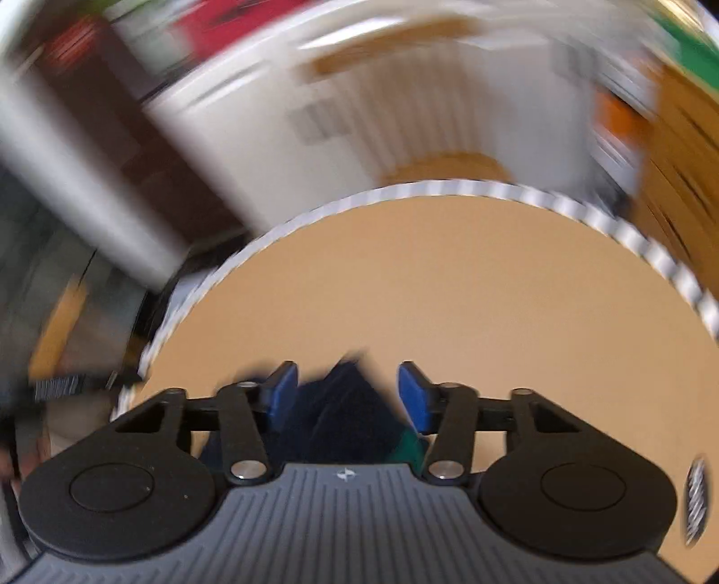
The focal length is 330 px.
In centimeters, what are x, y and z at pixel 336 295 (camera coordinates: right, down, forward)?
(-1.6, 0.0, 43.1)

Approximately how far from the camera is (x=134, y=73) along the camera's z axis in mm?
1187

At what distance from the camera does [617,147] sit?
0.728 m

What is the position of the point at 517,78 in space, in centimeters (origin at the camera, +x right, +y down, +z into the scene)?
(54.2, -70.4, 83.5)

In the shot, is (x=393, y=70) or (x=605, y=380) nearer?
(x=605, y=380)

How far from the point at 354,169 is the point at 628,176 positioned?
0.966 metres

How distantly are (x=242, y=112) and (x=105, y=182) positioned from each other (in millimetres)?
1483

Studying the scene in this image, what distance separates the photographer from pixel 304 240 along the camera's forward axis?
1.706 ft

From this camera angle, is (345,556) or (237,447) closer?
(345,556)

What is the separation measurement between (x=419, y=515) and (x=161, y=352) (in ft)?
1.952

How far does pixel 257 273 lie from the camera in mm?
524

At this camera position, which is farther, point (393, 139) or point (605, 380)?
point (393, 139)

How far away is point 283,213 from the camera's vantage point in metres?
1.393

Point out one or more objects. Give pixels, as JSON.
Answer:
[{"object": "sweater", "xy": [345, 413]}]

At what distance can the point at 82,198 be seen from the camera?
162.6 centimetres

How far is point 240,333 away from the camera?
18.54 inches

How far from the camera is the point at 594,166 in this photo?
1.037 metres

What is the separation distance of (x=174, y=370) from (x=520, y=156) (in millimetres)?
1258
